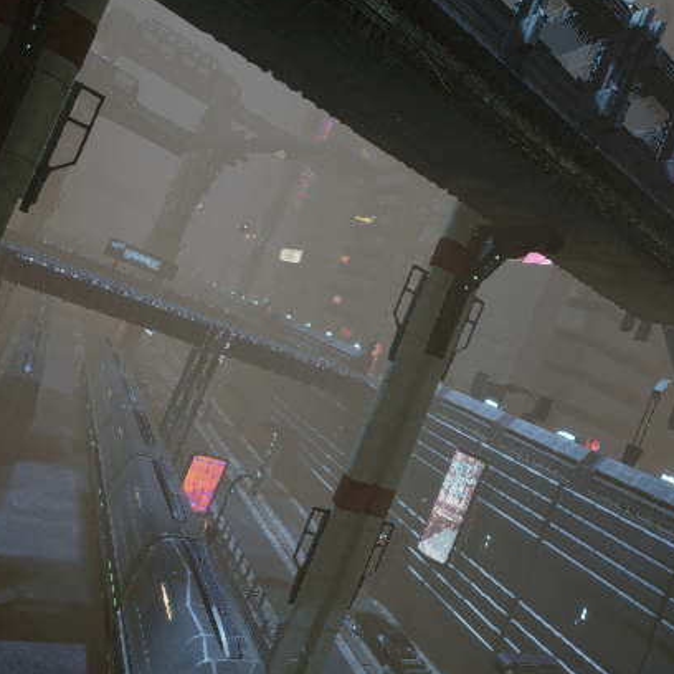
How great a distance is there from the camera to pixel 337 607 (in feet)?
62.8

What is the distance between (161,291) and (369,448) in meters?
51.1

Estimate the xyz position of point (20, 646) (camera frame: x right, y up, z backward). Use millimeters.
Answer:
(-12091, -11847, -21008)

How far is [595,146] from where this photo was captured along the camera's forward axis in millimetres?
12238

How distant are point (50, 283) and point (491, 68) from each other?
95.1 feet

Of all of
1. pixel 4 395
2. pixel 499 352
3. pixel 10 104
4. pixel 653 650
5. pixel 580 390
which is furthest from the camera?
pixel 499 352

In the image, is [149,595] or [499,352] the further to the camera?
[499,352]

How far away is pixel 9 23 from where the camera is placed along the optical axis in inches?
461

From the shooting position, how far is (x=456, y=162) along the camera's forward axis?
14.2 m

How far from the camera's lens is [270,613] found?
27.8 m

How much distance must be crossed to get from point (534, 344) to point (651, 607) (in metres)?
27.3

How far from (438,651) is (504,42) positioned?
29.9 meters

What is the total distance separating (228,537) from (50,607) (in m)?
10.6

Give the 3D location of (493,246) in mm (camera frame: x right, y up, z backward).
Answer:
(5266, 3039, -17510)

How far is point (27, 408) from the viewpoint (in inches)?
1335

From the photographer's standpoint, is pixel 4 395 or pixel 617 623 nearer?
pixel 617 623

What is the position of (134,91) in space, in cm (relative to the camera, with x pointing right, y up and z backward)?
(-2353, 2873, -6150)

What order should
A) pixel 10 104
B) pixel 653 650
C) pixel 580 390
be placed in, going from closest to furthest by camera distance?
pixel 10 104
pixel 653 650
pixel 580 390

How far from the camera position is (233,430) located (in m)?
60.8

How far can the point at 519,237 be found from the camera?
1669 centimetres

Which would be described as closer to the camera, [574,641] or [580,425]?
[574,641]

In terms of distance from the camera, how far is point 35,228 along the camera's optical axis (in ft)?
213

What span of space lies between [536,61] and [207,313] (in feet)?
191
